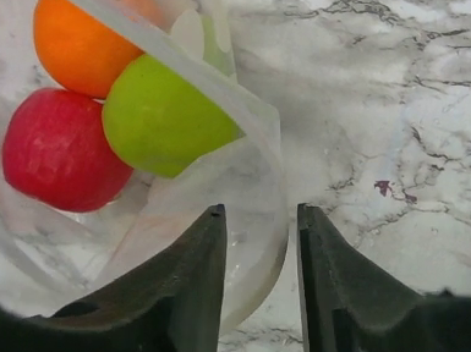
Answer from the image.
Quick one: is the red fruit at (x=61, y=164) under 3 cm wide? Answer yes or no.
No

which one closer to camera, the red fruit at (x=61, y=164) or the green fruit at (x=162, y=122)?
The green fruit

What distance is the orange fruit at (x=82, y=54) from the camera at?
25.6 cm

